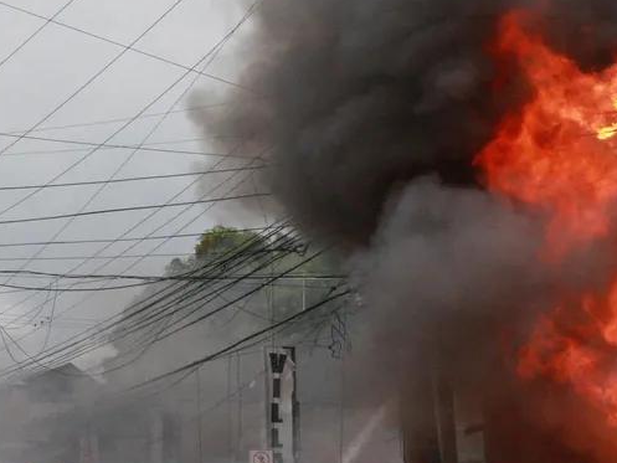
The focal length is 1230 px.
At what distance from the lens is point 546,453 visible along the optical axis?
1935 centimetres

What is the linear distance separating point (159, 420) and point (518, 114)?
30260mm

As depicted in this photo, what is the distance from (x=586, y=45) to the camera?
56.2 ft

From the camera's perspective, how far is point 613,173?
17.0 meters

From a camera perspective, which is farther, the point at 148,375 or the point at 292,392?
the point at 148,375

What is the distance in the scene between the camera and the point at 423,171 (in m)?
18.6

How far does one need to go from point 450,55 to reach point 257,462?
695cm

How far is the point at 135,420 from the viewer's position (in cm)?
4544

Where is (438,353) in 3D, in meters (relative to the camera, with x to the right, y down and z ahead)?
(2.00, 1.86, 18.79)

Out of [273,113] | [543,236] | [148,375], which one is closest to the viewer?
[543,236]

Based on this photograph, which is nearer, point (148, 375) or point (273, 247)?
point (273, 247)

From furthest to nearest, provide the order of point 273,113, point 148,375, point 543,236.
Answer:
1. point 148,375
2. point 273,113
3. point 543,236

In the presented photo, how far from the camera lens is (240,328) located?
1881 inches

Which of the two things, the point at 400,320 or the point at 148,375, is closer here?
the point at 400,320

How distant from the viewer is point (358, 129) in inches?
733

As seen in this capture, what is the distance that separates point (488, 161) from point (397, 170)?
156 centimetres

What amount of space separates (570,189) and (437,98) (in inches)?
90.6

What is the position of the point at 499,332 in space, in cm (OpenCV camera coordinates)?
(280, 148, 1790)

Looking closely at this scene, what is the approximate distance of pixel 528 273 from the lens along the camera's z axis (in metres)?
16.9

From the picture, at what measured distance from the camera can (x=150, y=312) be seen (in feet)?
145

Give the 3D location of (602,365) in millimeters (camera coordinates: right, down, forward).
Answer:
(4048, 1852, 16716)

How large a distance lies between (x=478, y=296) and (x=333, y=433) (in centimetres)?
2042

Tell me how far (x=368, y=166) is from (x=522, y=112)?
2.63 meters
